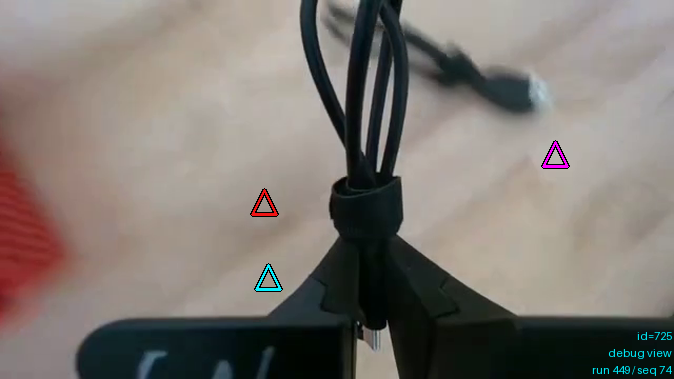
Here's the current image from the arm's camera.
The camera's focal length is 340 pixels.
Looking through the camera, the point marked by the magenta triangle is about 21.1cm away.
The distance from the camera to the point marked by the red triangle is 18.4cm.
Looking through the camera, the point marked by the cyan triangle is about 18.5cm away.
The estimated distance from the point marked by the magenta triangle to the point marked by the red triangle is 18.0cm.
